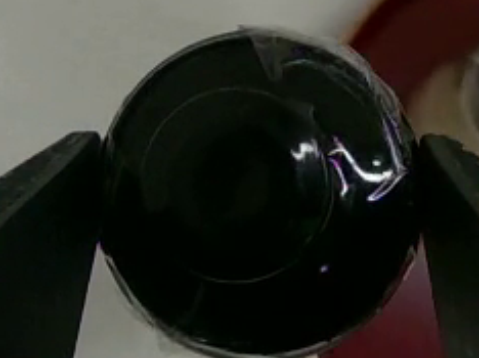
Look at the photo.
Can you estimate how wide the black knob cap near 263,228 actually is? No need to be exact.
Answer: Maybe 5 cm.
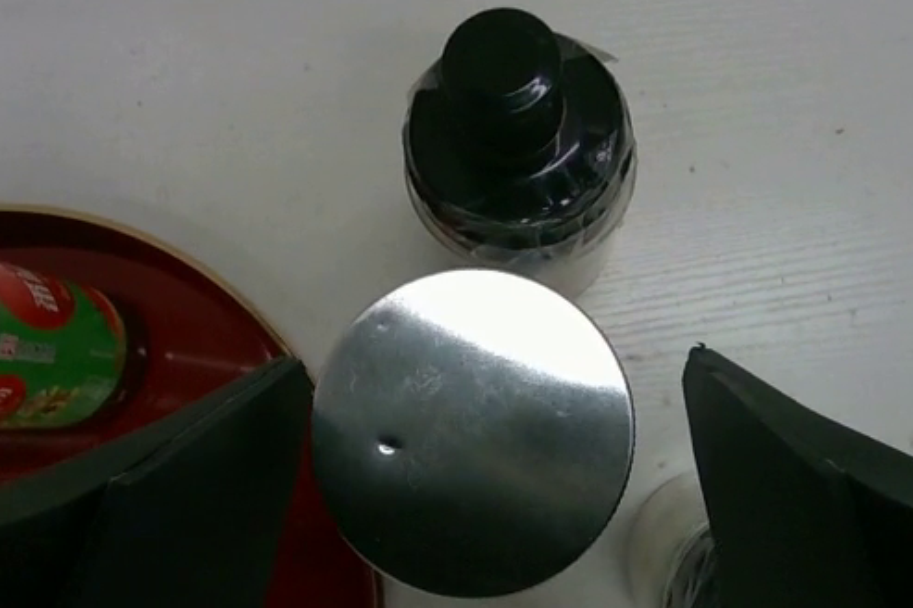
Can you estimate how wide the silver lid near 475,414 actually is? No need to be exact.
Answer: Maybe 6 cm.
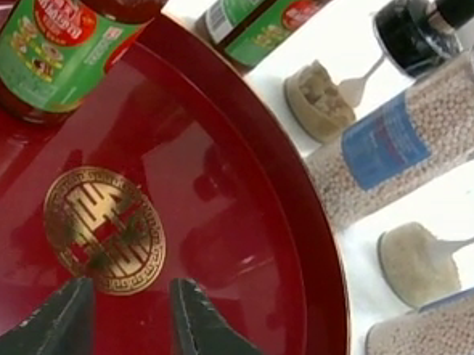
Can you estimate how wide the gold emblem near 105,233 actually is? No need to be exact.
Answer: Maybe 7 cm.
